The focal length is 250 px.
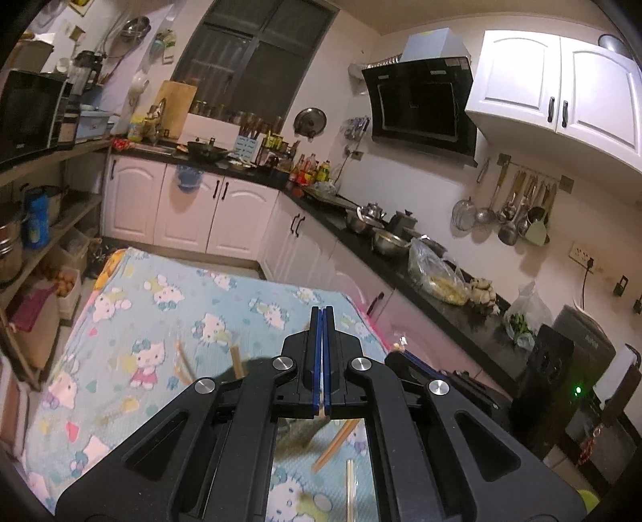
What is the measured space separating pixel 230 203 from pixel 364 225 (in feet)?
3.324

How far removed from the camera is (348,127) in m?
2.068

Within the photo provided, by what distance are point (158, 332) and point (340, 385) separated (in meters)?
0.488

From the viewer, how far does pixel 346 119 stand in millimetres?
2132

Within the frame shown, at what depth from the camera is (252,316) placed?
0.593 metres

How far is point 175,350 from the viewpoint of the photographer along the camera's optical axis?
394 mm

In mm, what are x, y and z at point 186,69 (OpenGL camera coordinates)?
(-1176, 1641, -1473)

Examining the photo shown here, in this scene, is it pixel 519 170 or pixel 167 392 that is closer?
pixel 167 392

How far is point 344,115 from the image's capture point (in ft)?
7.065

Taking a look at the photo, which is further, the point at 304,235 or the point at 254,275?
the point at 254,275

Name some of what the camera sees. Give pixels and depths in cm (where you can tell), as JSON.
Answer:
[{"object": "wall cabinet", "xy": [562, 84]}, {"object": "chopsticks", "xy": [183, 361], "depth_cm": 38.0}, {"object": "cartoon-print worktop", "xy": [161, 289], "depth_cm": 52.2}]

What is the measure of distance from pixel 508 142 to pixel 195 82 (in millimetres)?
2366

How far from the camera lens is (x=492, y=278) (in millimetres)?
966

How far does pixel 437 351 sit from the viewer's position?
614 mm

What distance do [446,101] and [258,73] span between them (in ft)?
5.501

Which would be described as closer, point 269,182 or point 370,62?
point 269,182

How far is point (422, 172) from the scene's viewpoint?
4.548 feet

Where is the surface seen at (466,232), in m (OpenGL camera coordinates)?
(0.752, 0.121, -1.112)
